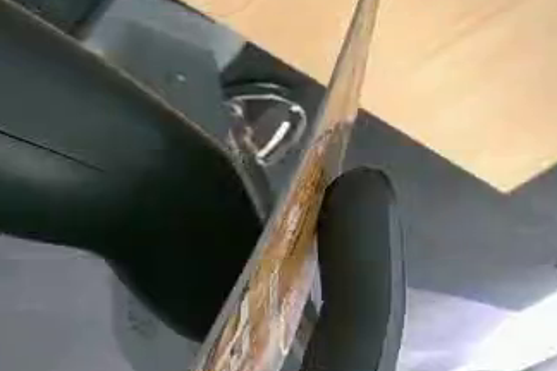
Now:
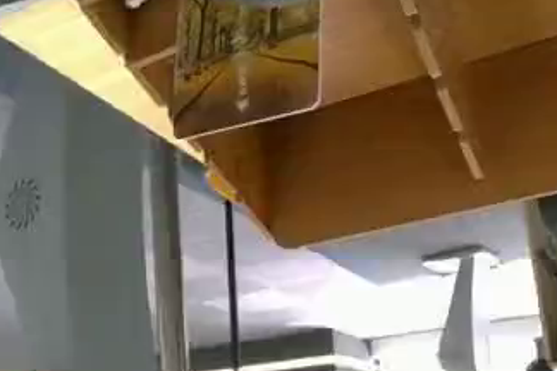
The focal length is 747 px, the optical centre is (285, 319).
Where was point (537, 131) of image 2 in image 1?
out of view
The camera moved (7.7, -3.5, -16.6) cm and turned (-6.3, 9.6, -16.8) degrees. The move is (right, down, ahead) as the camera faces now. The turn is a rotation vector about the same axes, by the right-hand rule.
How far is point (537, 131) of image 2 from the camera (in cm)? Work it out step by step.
Same point in image 1: out of view, so can't triangulate
Estimated depth ≈ 28.3 cm
